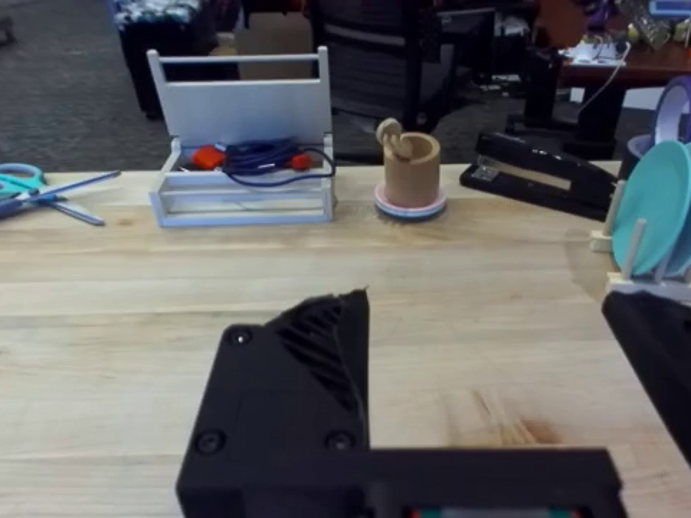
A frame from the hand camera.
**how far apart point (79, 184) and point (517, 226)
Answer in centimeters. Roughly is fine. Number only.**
50

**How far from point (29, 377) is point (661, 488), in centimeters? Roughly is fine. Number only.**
44

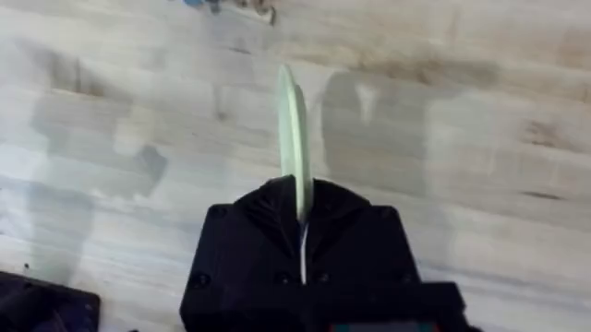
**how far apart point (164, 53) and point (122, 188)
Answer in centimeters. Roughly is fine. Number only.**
19

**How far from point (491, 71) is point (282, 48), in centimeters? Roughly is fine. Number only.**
25

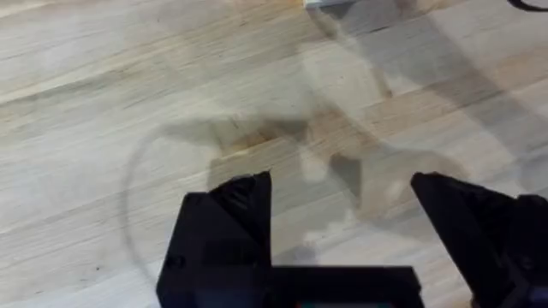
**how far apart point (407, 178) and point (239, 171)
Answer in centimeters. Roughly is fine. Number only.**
22

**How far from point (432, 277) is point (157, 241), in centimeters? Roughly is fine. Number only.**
36

